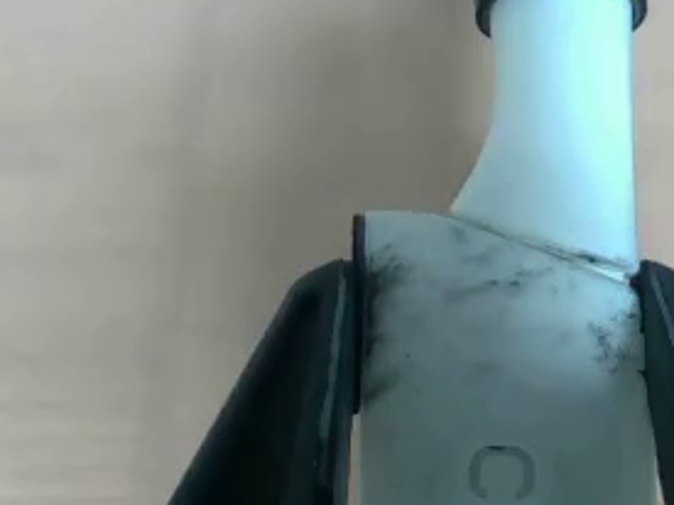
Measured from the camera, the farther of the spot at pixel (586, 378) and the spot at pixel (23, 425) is the spot at pixel (23, 425).
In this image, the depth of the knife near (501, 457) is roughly 11.2 centimeters.
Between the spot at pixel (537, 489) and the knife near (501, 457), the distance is 0.7 centimeters.
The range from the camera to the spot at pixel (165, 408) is 25.9 centimeters.
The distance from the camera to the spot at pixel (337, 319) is 11.4 centimeters.
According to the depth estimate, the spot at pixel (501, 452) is 11.2 centimeters from the camera.
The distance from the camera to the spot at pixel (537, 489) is 11.0 centimeters.
